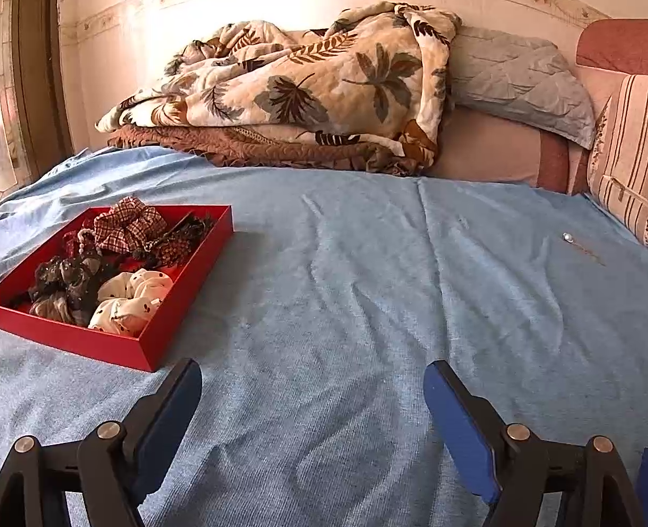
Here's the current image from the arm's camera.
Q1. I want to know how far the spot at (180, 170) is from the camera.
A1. That's 62.5 centimeters.

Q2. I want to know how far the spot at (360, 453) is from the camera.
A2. That's 17.0 centimeters.

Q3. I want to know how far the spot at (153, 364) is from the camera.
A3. That's 21.2 centimeters.

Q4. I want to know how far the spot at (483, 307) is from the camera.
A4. That's 29.0 centimeters.

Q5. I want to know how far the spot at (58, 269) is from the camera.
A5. That's 23.4 centimeters.

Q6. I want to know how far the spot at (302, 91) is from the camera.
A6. That's 55.8 centimeters.

